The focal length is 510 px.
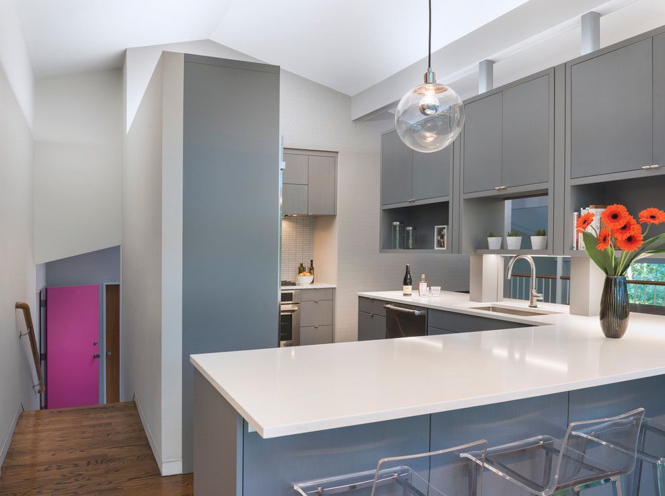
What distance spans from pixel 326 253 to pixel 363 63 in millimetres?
2235

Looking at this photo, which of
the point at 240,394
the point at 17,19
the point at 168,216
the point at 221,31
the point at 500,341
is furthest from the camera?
the point at 221,31

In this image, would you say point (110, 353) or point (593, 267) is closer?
point (593, 267)

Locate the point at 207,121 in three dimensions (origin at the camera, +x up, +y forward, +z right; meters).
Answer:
(0.73, 2.97, -0.73)

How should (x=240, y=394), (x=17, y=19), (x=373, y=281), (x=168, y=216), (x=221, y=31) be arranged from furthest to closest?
(x=373, y=281) > (x=221, y=31) > (x=17, y=19) > (x=168, y=216) > (x=240, y=394)

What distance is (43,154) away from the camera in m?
5.61

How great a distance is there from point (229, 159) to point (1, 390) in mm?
2054

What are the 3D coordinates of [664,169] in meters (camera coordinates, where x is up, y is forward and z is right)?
(0.41, 2.67, 1.73)

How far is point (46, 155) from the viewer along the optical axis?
5.62 meters

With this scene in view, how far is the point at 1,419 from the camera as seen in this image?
10.3 ft

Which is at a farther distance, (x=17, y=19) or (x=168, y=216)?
(x=17, y=19)

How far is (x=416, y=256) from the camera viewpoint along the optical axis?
655 centimetres

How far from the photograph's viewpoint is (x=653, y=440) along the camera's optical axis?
83.5 inches

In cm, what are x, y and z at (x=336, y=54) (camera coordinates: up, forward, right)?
(202, 536, 4)

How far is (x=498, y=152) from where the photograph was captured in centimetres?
376

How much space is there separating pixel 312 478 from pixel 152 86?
108 inches

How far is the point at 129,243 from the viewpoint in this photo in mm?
4891

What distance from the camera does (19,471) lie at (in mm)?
2943

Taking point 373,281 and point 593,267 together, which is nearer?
point 593,267

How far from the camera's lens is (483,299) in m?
4.08

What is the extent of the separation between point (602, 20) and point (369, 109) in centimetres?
275

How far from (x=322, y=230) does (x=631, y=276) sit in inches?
133

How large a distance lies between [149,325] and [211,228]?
0.89m
